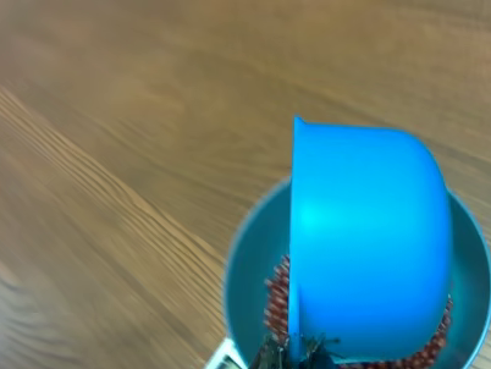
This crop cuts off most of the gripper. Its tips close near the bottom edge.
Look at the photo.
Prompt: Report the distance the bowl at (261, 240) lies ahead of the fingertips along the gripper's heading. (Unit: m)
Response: 0.190 m

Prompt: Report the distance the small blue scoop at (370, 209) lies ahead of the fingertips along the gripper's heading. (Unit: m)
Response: 0.026 m

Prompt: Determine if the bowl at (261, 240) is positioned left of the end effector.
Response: Yes

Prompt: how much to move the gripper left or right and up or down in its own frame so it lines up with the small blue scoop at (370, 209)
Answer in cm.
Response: 1.8 cm right, then 2.9 cm up

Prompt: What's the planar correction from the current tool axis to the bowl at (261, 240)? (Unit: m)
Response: 0.032 m left, then 0.067 m down

